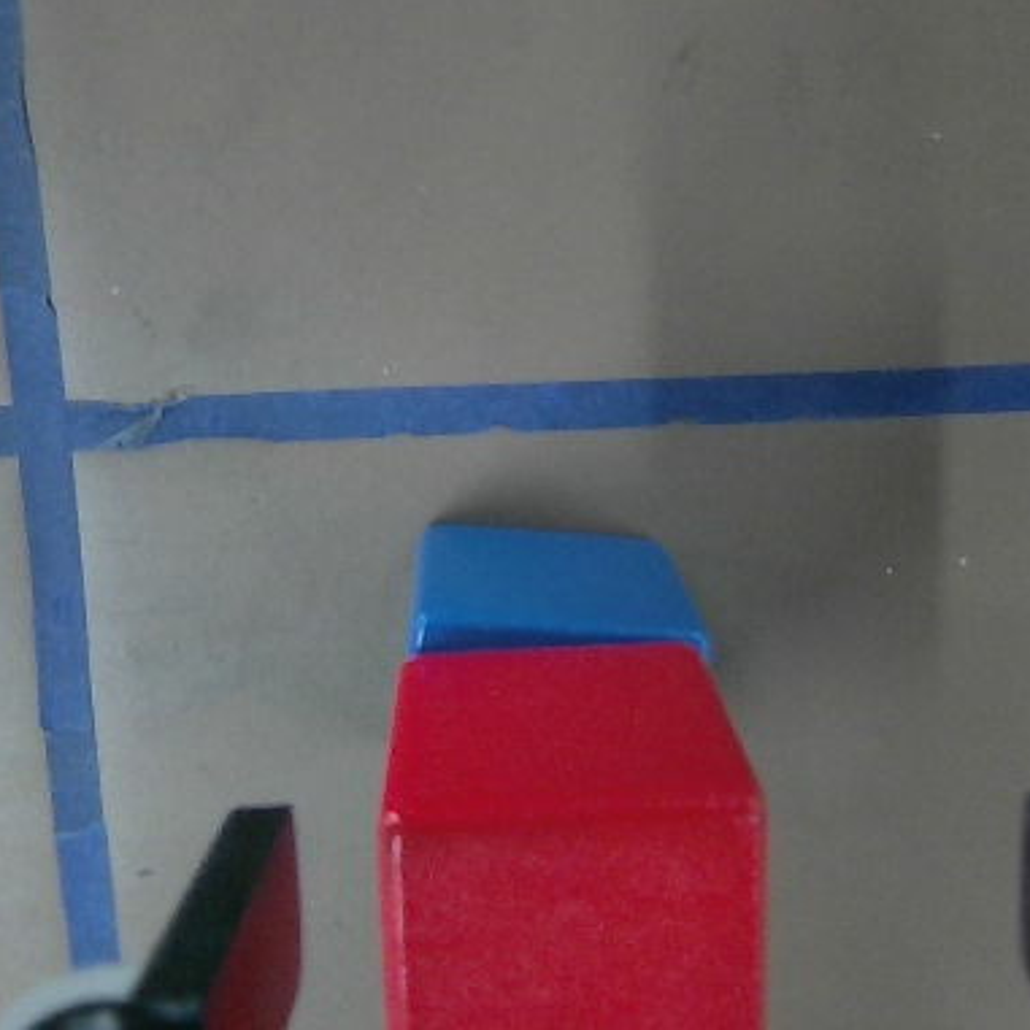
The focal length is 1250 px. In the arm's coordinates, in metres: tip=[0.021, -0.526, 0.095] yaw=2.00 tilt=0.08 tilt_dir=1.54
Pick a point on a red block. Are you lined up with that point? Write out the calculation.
Red block: at (574, 806)
Where the gripper would land: (654, 842)
Gap right in the image ≈ -0.010 m
Gap up in the image ≈ 0.005 m
Image right, in the arm's axes = (cos(yaw), sin(yaw)) = (cos(2.00), sin(2.00)) = (-0.416, 0.909)
Image up, in the arm's axes = (-sin(yaw), cos(yaw)) = (-0.909, -0.416)
Move = gap right × image right + gap up × image up = -0.010 × (-0.416, 0.909) + 0.005 × (-0.909, -0.416) = (0.000, -0.011) m
Goal = tip + move = (0.021, -0.526) + (0.000, -0.011) = (0.021, -0.537) m
Distance to move = √(0.000² + (-0.011)²) = 0.011 m
Lined up (within 0.02 m)? 0.011 < 0.02, so yes
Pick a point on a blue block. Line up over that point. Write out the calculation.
Blue block: at (490, 585)
Where the gripper would land: (654, 842)
Gap right in the image ≈ -0.020 m
Gap up in the image ≈ 0.016 m
Image right, in the arm's axes = (cos(yaw), sin(yaw)) = (cos(2.00), sin(2.00)) = (-0.416, 0.909)
Image up, in the arm's axes = (-sin(yaw), cos(yaw)) = (-0.909, -0.416)
Move = gap right × image right + gap up × image up = -0.020 × (-0.416, 0.909) + 0.016 × (-0.909, -0.416) = (-0.006, -0.025) m
Goal = tip + move = (0.021, -0.526) + (-0.006, -0.025) = (0.015, -0.551) m
Distance to move = √((-0.006)² + (-0.025)²) = 0.026 m
Already lined up (within 0.02 m)? 0.026 ≥ 0.02, so no
